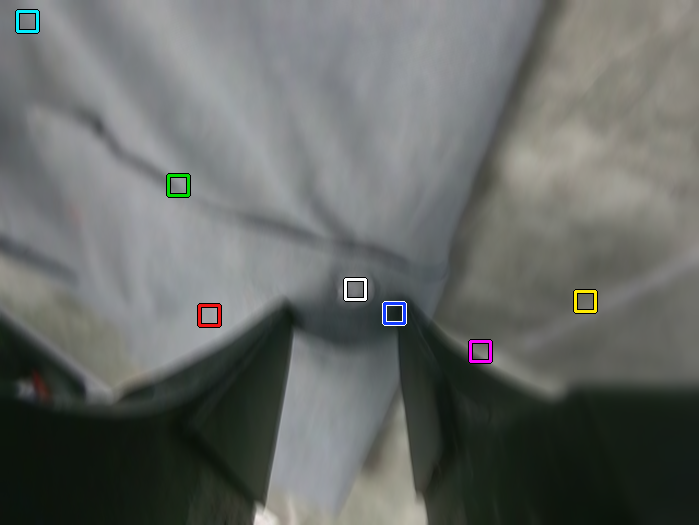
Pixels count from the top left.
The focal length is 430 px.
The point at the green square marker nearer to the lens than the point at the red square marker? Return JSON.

{"result": true}

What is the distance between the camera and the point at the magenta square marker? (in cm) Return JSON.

{"result_cm": 14.9}

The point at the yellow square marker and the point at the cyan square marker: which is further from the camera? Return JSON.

{"result": "point at the cyan square marker"}

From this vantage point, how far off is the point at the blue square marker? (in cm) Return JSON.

{"result_cm": 15.3}

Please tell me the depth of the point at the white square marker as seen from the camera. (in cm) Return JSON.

{"result_cm": 15.3}

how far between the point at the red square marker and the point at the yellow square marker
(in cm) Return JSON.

{"result_cm": 17.1}

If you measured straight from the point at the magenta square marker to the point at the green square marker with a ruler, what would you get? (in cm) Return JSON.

{"result_cm": 13.9}

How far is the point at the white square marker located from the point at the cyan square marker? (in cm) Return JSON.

{"result_cm": 17.7}

